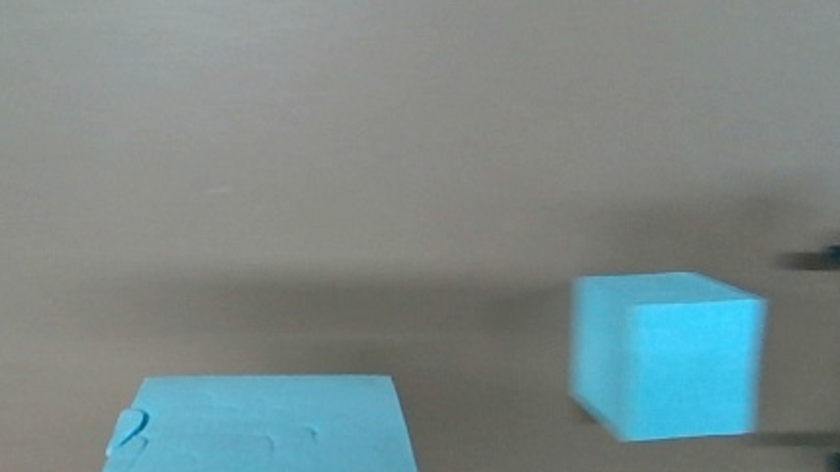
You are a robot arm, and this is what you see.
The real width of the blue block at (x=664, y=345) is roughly nine centimetres.
